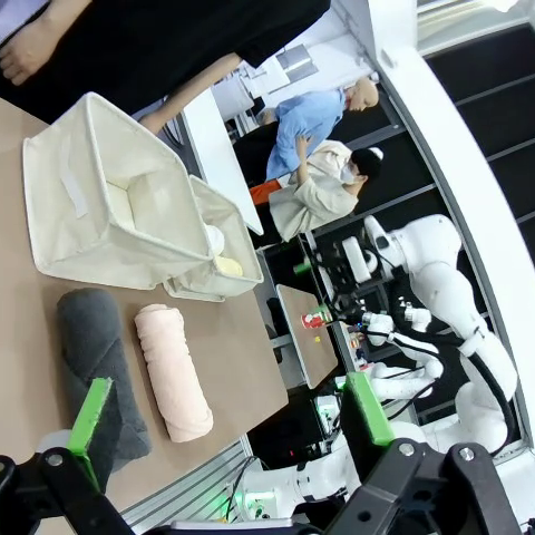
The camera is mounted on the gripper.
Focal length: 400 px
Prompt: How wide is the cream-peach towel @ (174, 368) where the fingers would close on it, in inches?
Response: 2.8 inches.

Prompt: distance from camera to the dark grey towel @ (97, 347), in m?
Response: 0.436 metres.

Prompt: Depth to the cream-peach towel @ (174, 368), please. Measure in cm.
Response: 58.7 centimetres.

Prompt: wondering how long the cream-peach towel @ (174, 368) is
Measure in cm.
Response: 21.4 centimetres.

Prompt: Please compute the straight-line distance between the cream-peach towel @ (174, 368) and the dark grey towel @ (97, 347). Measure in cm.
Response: 17.5 centimetres.

